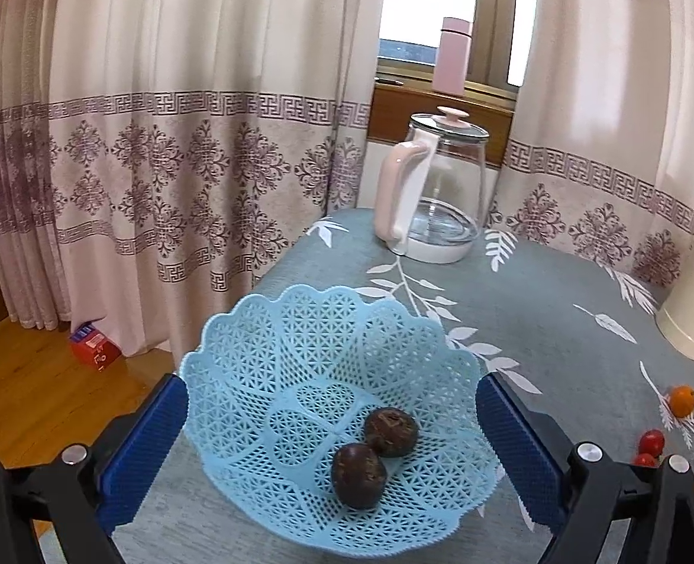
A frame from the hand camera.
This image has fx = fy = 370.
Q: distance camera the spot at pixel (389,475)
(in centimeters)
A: 22.7
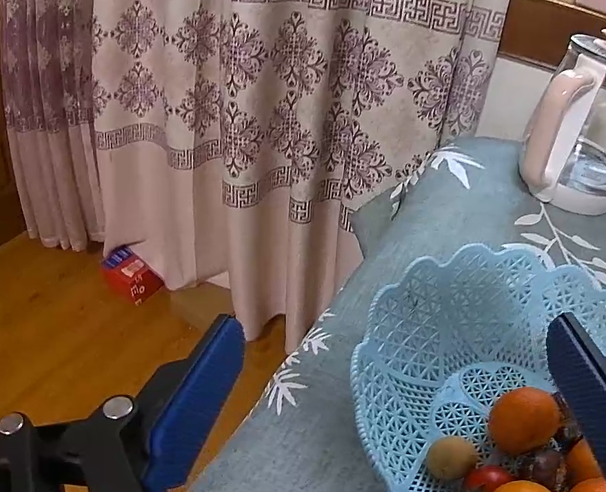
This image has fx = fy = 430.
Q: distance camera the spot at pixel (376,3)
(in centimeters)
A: 56.8
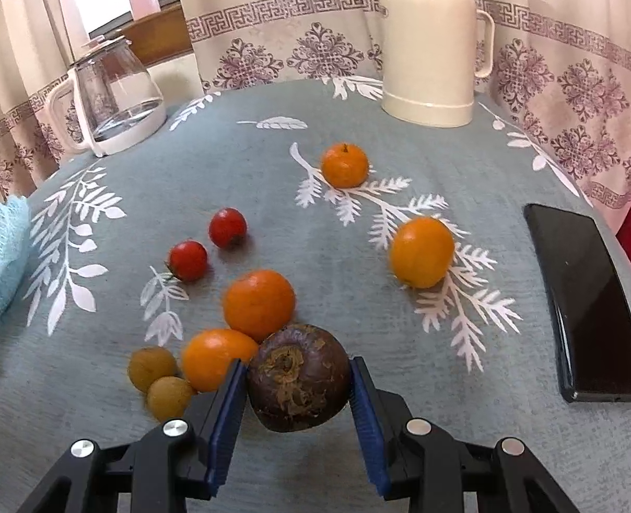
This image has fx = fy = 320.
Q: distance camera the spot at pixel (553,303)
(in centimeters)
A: 15.9
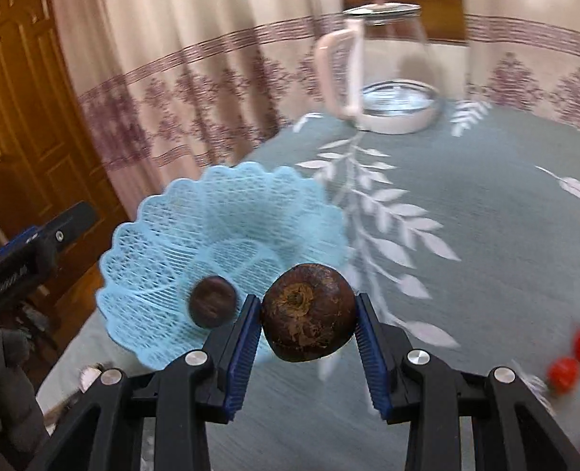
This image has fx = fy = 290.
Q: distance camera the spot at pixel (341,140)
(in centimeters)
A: 40.2
